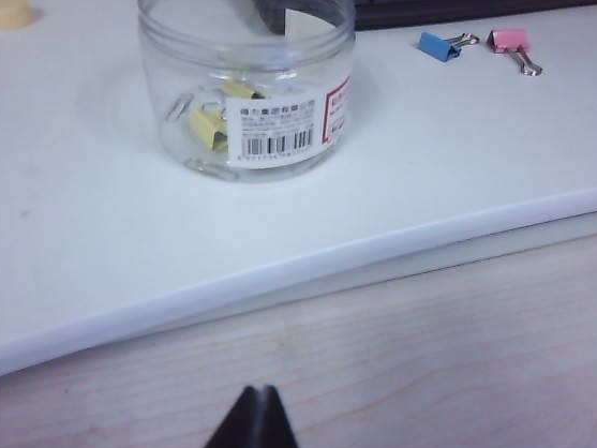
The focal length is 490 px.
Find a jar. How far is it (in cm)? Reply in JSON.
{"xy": [245, 68], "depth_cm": 19.4}
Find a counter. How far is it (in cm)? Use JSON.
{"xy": [65, 226], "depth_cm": 20.7}
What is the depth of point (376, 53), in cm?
33.7
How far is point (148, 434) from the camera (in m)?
0.204
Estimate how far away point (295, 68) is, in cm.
20.0
